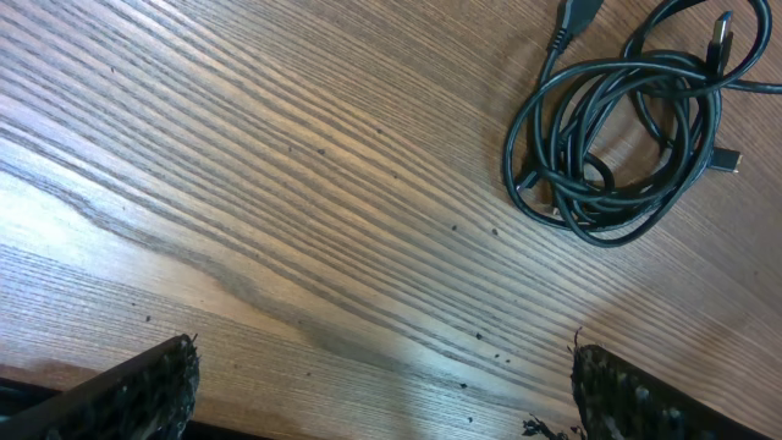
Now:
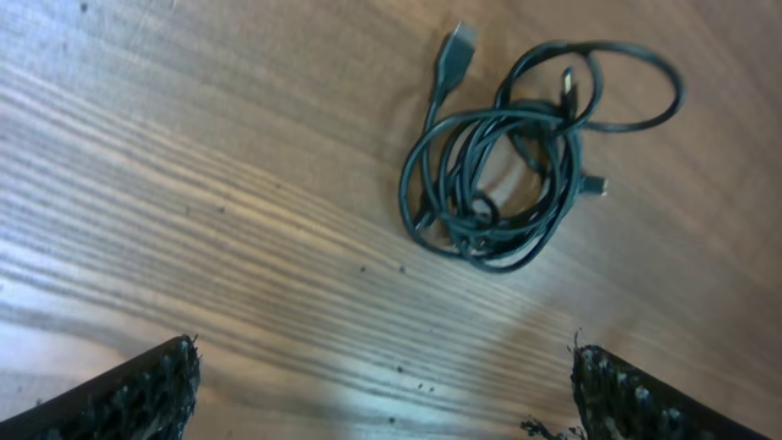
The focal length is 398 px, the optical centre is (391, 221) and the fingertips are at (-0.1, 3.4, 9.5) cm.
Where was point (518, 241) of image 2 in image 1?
[625, 215]
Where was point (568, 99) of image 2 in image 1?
[719, 51]
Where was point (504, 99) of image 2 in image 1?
[633, 50]
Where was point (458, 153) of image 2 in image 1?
[574, 109]
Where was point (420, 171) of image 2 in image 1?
[529, 127]
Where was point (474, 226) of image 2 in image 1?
[584, 190]
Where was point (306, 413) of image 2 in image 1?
[380, 366]
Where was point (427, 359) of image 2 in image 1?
[507, 330]
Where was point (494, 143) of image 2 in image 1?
[616, 101]
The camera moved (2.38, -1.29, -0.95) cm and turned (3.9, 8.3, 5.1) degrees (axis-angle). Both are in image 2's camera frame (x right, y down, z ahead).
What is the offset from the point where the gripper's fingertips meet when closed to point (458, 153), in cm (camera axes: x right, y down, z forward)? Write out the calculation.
Same point in image 1: (574, 109)
Lens distortion: small
Corrected for the turn = (574, 109) rotated by (-3.9, -8.3, -5.1) degrees = (497, 130)
Shift in x = 497 − 458 = 39 px
Pixels from centre = 497 − 391 = 106 px
Depth = (focal length × move right − pixels from centre × move ahead) ÷ shift = (398 × 2.38 − 106 × (-0.95)) ÷ 39 = (947.24 − (-100.7)) ÷ 39 = 1047.94 ÷ 39 = 26.9 cm
Right of the camera = (x − centre x) × depth ÷ focal length = (458 − 391) × 26.9 ÷ 398 = 4.5 cm
Down from the camera = (y − centre y) × depth ÷ focal length = (153 − 221) × 26.9 ÷ 398 = -4.6 cm
Offset = (right, down, depth) − fingertips = (4.5, -4.6, 26.9) − (-0.1, 3.4, 9.5) = (4.6, -8.0, 17.4) cm
Is that point where the fingertips would close? no
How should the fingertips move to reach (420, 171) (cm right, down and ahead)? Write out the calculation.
Same point in image 1: (529, 127)
Lens distortion: small
Corrected for the turn = (529, 127) rotated by (-3.9, -8.3, -5.1) degrees = (459, 149)
Shift in x = 459 − 420 = 39 px
Pixels from centre = 459 − 391 = 68 px
Depth = (focal length × move right − pixels from centre × move ahead) ÷ shift = (398 × 2.38 − 68 × (-0.95)) ÷ 39 = (947.24 − (-64.6)) ÷ 39 = 1011.84 ÷ 39 = 25.9 cm
Right of the camera = (x − centre x) × depth ÷ focal length = (420 − 391) × 25.9 ÷ 398 = 1.9 cm
Down from the camera = (y − centre y) × depth ÷ focal length = (171 − 221) × 25.9 ÷ 398 = -3.3 cm
Offset = (right, down, depth) − fingertips = (1.9, -3.3, 25.9) − (-0.1, 3.4, 9.5) = (2.0, -6.7, 16.4) cm
Is that point where the fingertips would close? no
